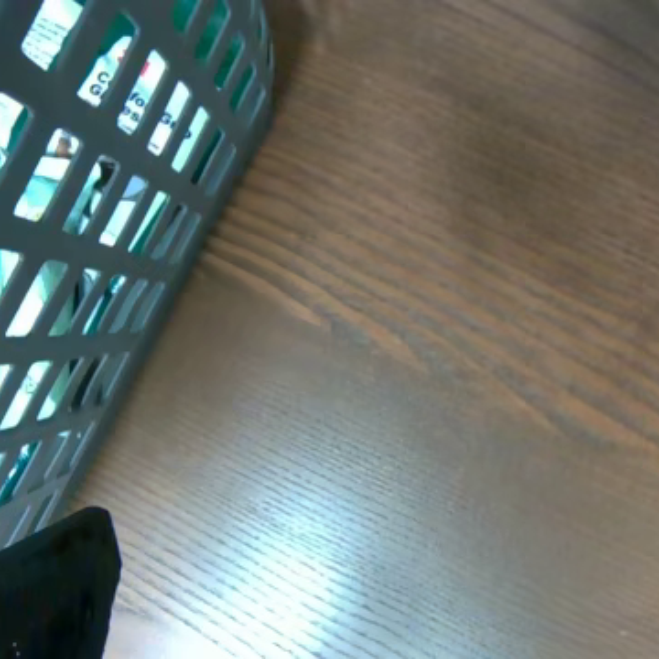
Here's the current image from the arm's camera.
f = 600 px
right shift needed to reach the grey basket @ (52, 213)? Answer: nope
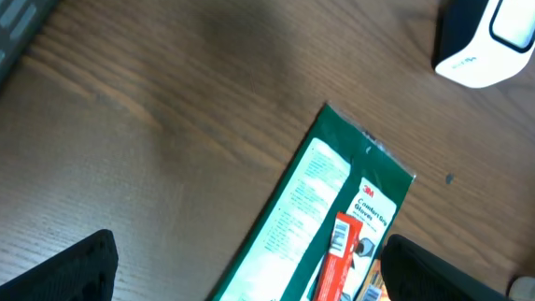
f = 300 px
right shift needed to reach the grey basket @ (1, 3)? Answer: nope
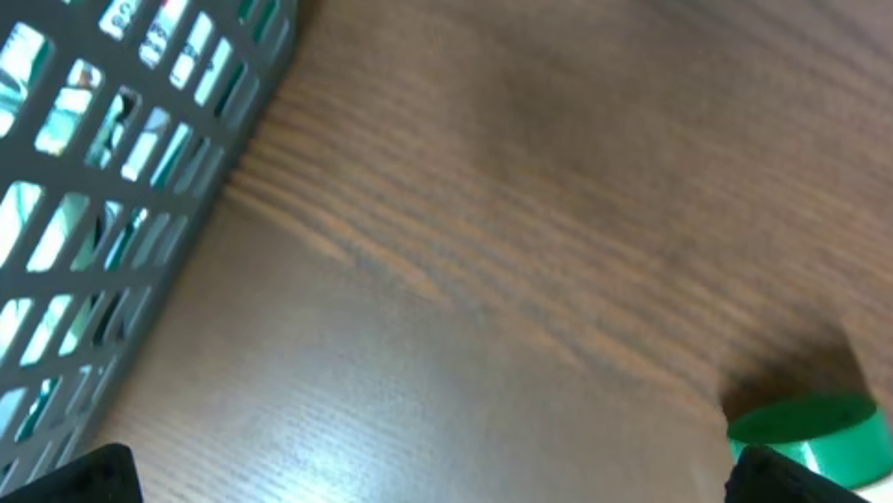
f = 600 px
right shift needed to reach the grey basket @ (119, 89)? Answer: nope
